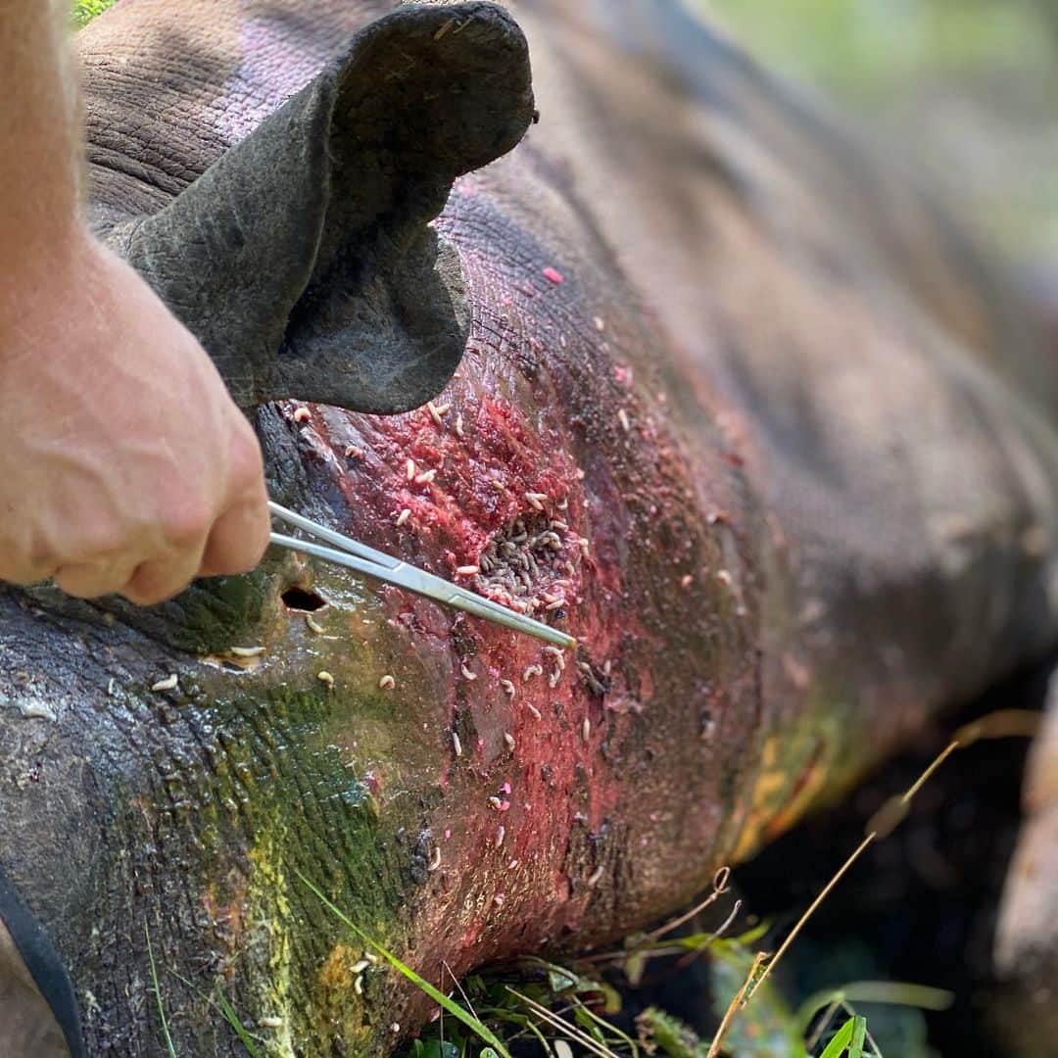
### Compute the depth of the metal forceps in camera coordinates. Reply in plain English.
Seen from the camera, the metal forceps lies at a depth of 80.7 cm.

